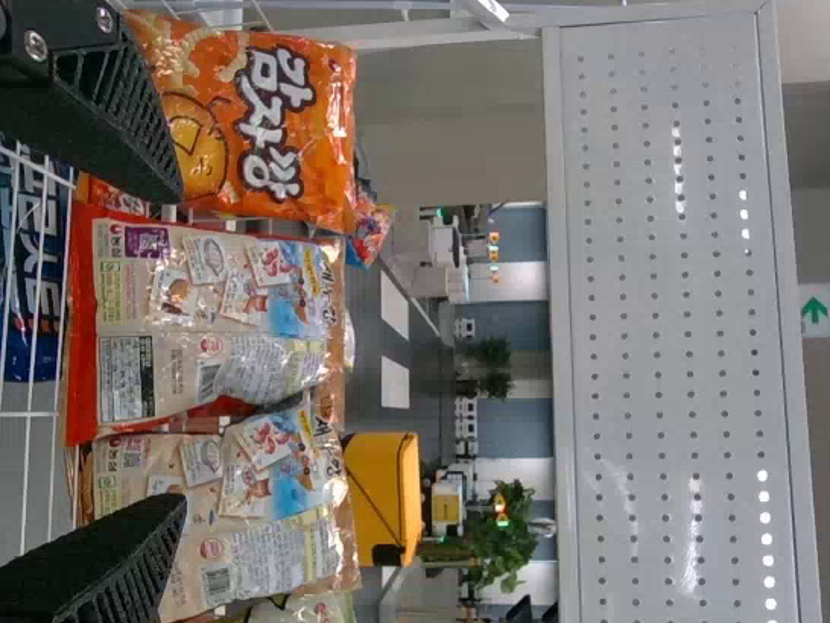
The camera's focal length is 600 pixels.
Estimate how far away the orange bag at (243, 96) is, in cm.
47.1
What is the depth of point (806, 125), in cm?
186.0
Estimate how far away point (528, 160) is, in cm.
207.9
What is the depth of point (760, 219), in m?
0.473
